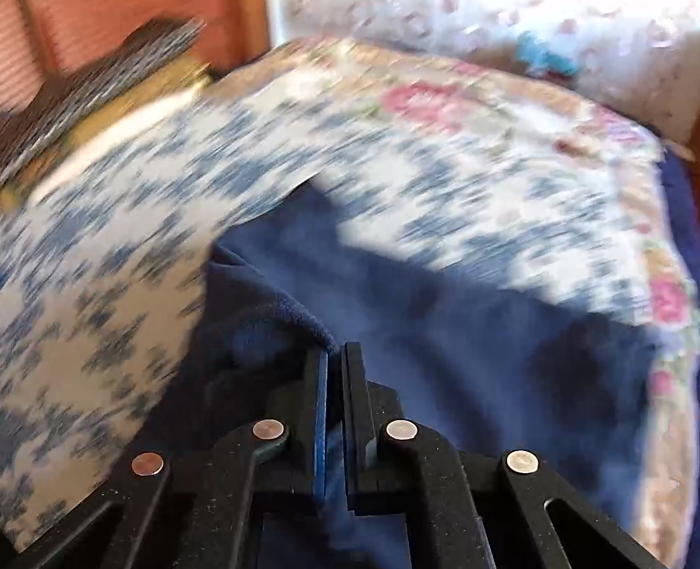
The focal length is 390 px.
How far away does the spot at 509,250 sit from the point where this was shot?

~258 millimeters

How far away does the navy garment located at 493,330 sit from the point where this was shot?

~220 millimeters

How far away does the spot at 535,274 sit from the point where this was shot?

~246 millimeters

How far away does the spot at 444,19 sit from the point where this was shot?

~1527 millimeters

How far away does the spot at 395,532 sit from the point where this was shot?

~150 millimeters

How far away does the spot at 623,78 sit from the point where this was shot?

~1283 millimeters

